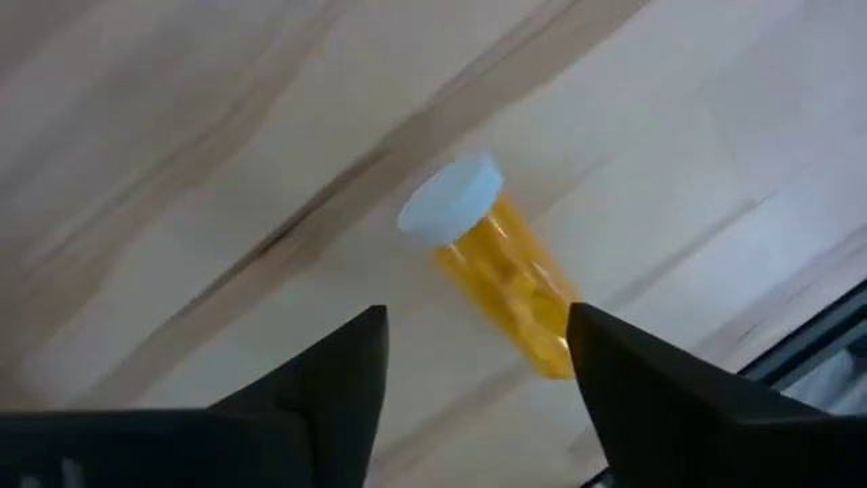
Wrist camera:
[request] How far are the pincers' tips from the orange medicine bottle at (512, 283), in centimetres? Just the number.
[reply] 1.5
